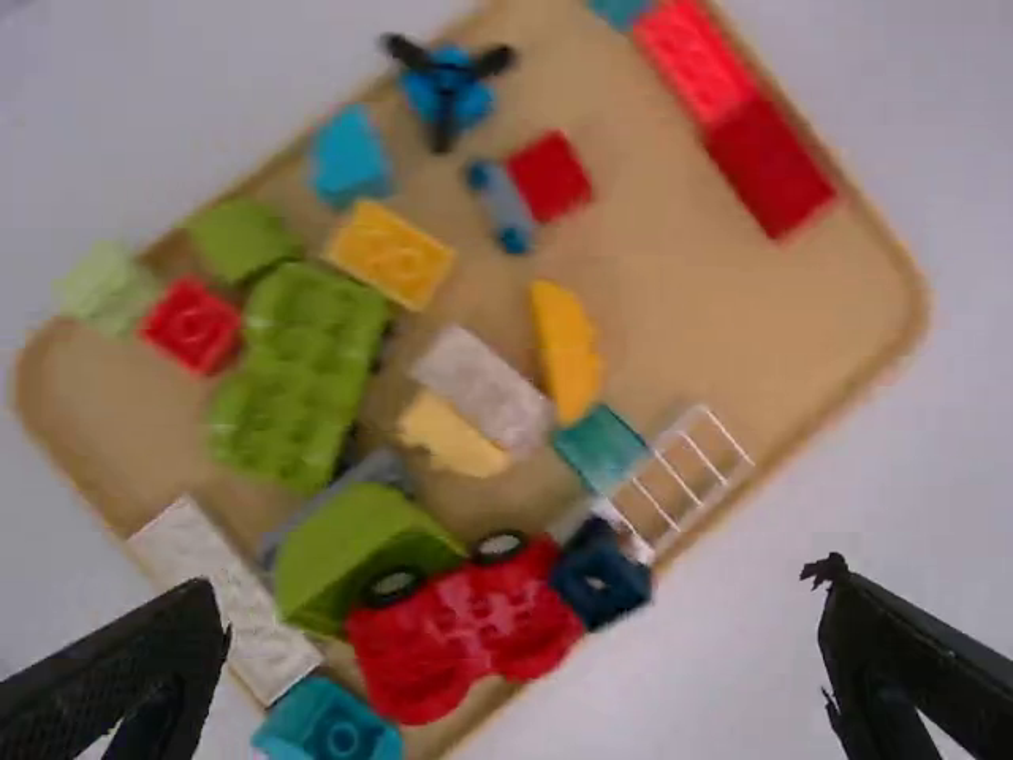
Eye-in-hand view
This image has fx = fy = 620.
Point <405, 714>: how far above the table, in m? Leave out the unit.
0.038
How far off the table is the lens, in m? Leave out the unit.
0.303
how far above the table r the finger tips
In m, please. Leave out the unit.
0.208
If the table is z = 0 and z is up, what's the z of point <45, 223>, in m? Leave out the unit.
0.000
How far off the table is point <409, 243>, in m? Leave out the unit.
0.025
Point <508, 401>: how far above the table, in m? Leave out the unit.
0.016
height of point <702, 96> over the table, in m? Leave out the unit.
0.019
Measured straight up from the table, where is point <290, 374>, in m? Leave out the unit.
0.027
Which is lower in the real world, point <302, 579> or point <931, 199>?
point <931, 199>
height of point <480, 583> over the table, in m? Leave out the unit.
0.037
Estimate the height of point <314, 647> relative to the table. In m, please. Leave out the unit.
0.015
